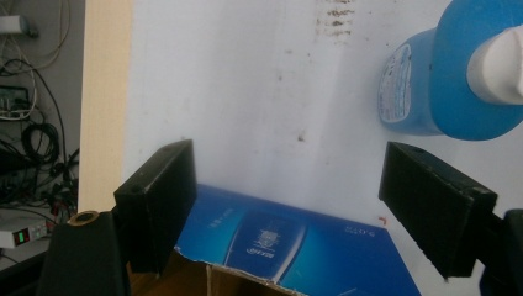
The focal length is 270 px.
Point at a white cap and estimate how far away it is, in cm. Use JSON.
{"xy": [495, 70], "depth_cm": 11.2}
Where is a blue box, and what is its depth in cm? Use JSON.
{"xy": [304, 250], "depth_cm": 22.7}
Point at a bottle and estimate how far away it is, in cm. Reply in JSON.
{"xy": [450, 94], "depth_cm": 13.7}
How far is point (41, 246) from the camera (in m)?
1.280
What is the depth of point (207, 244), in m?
0.210
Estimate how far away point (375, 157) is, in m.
0.306
